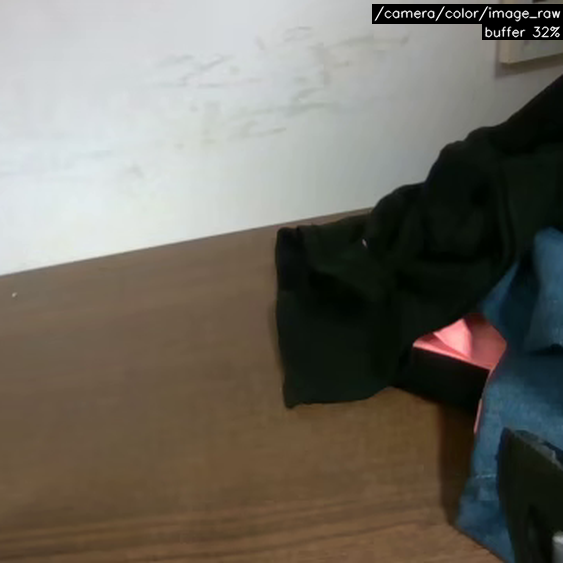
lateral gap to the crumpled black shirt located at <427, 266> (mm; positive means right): 135
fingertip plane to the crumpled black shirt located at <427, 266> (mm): 235
